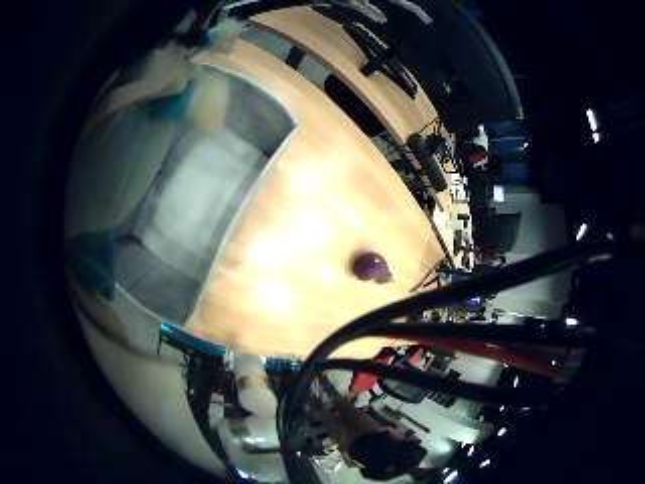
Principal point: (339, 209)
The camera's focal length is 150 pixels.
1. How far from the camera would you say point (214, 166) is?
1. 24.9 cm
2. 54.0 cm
1.
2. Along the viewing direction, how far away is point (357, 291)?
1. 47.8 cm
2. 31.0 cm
1.
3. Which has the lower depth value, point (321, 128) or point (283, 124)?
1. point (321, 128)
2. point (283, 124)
2.
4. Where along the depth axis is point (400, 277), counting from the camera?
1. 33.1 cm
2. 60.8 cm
2.
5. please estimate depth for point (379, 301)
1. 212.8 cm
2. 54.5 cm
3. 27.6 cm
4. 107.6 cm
2.
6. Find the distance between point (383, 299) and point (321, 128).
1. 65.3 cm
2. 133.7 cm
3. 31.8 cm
1.
